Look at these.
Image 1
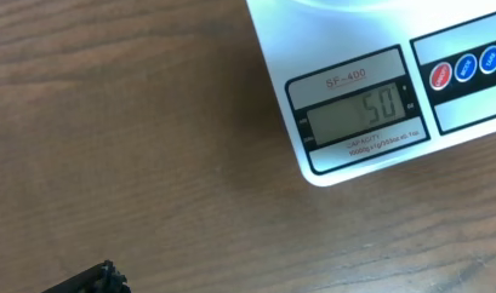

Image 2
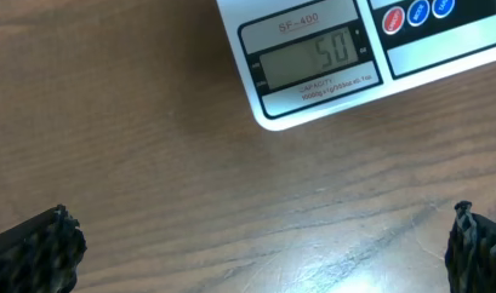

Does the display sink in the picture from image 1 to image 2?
No

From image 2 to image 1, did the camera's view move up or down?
Up

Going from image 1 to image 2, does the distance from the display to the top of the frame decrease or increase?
Decrease

